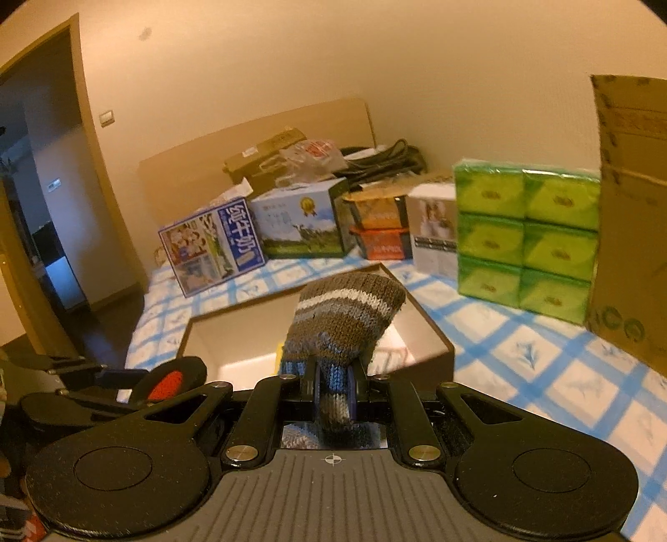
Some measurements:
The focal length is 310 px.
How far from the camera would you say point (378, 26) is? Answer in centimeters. 118.5
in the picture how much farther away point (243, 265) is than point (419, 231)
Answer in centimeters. 28.8
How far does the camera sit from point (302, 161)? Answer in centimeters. 125.0
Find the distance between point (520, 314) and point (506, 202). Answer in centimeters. 19.7
